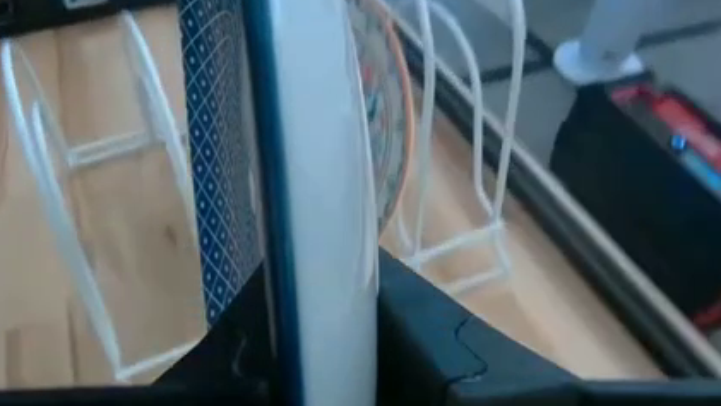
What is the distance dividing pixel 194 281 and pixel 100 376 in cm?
9.0

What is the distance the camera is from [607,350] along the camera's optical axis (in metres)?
0.39

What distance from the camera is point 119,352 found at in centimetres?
35.7

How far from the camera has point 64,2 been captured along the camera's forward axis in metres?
0.62

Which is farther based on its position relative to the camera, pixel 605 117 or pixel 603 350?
pixel 605 117

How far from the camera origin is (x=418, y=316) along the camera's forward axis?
0.256 feet

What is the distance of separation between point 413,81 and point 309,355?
530 mm

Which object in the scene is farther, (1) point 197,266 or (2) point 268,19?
(1) point 197,266

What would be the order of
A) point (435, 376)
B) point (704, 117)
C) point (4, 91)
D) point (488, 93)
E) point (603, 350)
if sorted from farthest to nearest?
point (488, 93)
point (704, 117)
point (4, 91)
point (603, 350)
point (435, 376)

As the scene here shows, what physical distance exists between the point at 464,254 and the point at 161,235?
0.23 meters

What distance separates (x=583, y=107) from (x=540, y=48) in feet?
2.64

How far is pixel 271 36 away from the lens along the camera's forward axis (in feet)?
0.22

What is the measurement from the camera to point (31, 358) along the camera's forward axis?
1.164 ft

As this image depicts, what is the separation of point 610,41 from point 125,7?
1645 mm

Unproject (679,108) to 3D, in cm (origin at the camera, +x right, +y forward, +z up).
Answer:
(68.5, 128.4, 20.6)

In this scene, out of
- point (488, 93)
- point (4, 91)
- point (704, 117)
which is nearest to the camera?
point (4, 91)

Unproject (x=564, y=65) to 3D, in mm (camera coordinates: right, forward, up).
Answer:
(687, 1972, 470)

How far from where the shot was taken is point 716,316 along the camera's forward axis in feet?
4.03

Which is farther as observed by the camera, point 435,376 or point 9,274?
point 9,274

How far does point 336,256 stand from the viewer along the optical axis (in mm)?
72

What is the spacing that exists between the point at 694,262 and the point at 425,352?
1309 mm

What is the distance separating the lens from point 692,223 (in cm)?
117.9

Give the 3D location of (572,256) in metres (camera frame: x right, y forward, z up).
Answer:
(0.153, 0.430, -0.038)
